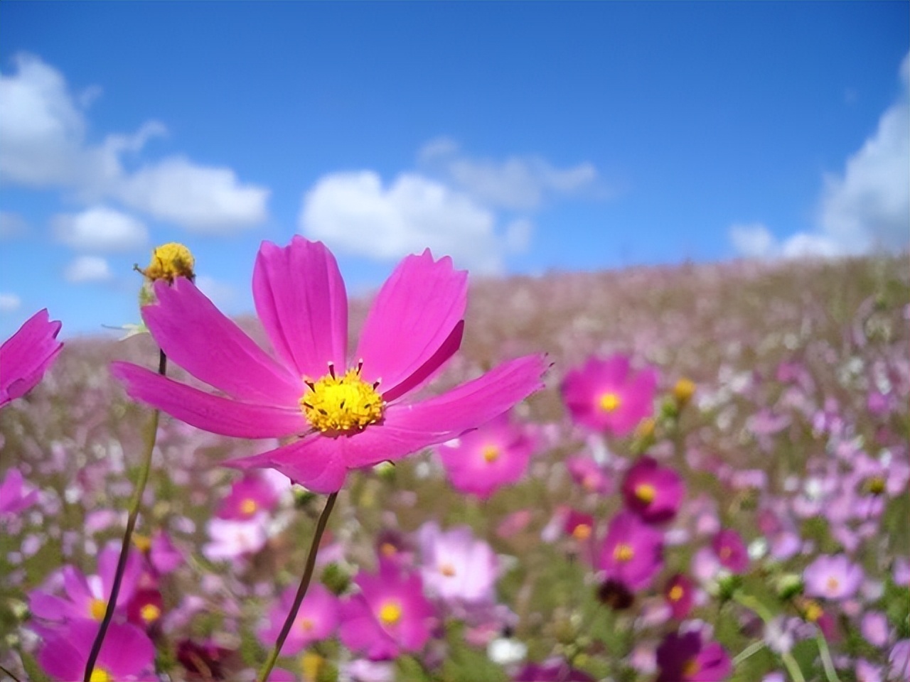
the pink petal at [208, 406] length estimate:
3.1 cm
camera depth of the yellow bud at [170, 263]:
20.5 cm
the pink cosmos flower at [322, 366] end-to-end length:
7.4 cm
